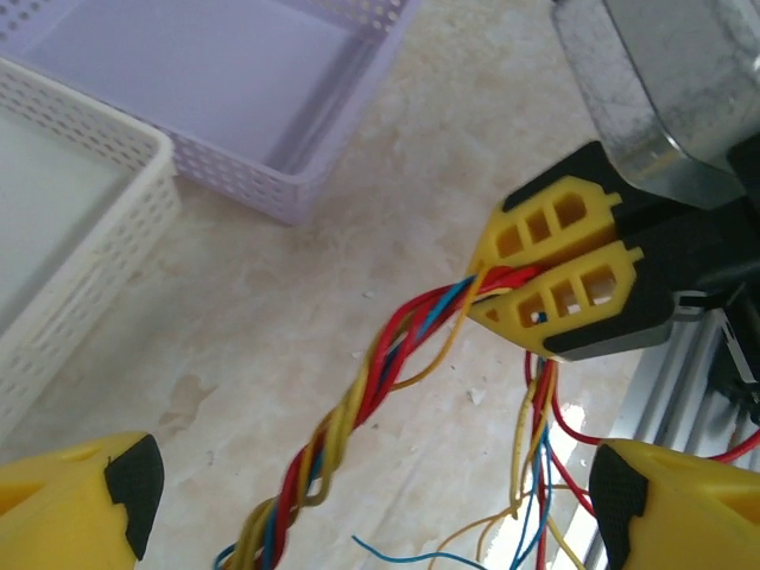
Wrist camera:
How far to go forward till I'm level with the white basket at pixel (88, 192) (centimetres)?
The white basket at pixel (88, 192): 30.8 centimetres.
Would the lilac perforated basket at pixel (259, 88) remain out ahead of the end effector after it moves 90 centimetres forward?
nope
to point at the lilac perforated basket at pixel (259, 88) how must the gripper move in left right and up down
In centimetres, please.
Translate 11.2 centimetres left and 4.9 centimetres up.
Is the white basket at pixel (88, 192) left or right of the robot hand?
For the white basket at pixel (88, 192), it's left.
